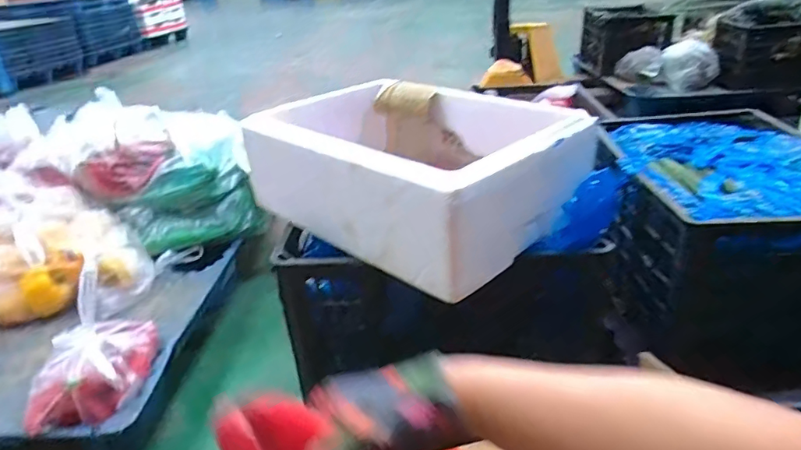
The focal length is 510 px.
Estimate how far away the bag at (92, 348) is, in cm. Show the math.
Edge pixels: (97, 267), (25, 430)
Actual size ≈ 30.7 cm
Size in pixels = sqrt((97 - 25)^2 + (430 - 267)^2) = 178 px
Depth = focal length * actual size / size in pixels = 510 * 30.7 / 178 = 88.0 cm
